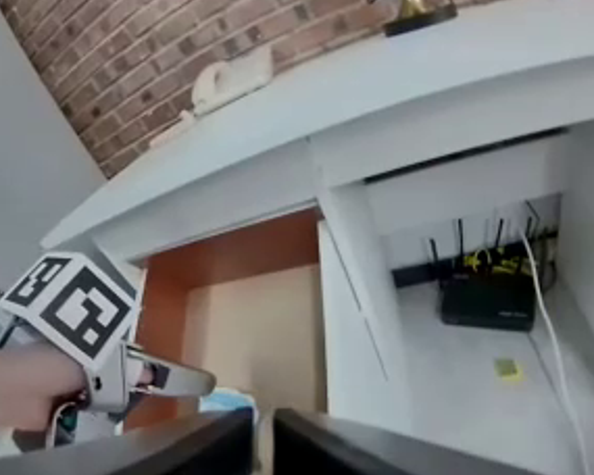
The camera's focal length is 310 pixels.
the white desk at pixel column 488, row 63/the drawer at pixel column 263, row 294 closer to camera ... the white desk
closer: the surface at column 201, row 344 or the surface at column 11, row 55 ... the surface at column 201, row 344
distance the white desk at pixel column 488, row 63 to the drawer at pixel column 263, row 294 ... 38 centimeters
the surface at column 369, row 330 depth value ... 42 centimeters
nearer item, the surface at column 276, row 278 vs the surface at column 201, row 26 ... the surface at column 276, row 278
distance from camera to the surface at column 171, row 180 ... 25 centimeters
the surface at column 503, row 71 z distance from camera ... 17 centimeters
